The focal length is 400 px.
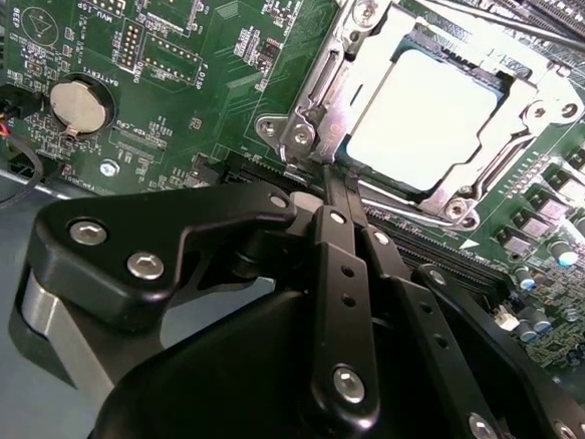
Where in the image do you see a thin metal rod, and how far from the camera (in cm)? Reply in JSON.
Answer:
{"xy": [505, 22], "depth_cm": 12.3}

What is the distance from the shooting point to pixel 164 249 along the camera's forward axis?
7.8cm

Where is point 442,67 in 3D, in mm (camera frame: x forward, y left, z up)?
(126, -48, 49)

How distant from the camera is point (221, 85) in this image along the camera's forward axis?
0.471ft

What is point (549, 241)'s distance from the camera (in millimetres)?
172

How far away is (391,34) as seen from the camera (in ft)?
0.402

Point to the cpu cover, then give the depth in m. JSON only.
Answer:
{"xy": [329, 88], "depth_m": 0.135}

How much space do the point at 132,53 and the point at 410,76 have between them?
0.316 feet

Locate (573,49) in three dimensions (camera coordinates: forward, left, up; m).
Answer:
(0.126, -0.093, 0.056)

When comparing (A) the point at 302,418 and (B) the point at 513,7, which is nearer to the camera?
(A) the point at 302,418

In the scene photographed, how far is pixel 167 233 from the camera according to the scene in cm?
8.2

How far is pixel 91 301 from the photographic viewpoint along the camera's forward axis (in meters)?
0.069

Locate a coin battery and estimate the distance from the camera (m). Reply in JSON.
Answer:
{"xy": [76, 106], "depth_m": 0.145}

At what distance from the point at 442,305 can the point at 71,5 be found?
0.151 metres

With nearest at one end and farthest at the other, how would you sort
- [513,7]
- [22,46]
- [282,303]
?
[282,303] → [513,7] → [22,46]

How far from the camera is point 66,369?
71 millimetres

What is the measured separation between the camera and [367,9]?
121 mm

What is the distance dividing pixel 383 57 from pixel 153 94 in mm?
84

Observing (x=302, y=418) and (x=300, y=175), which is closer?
(x=302, y=418)

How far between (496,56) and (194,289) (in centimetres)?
12.0
